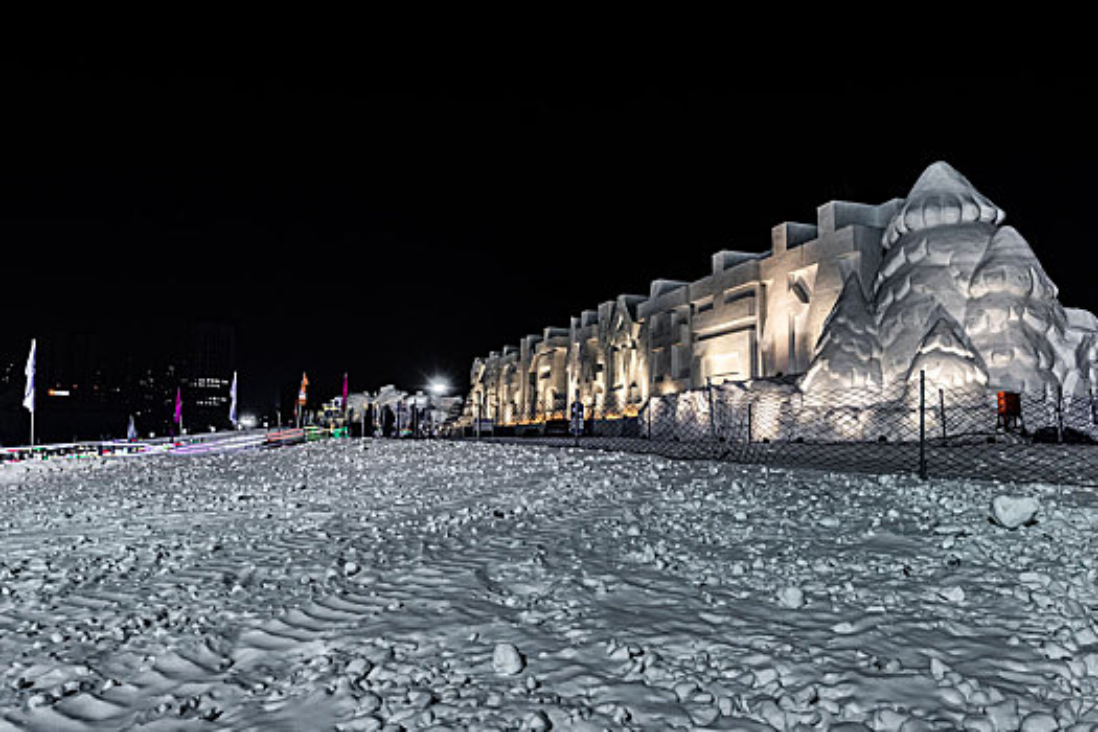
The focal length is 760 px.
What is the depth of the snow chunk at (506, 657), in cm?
546.5
